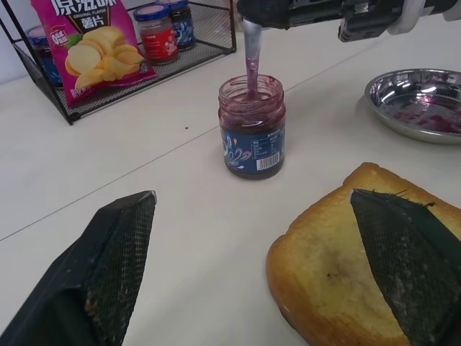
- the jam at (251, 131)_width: 5 cm
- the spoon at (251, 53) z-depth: 22 cm
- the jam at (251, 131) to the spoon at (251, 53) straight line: 6 cm
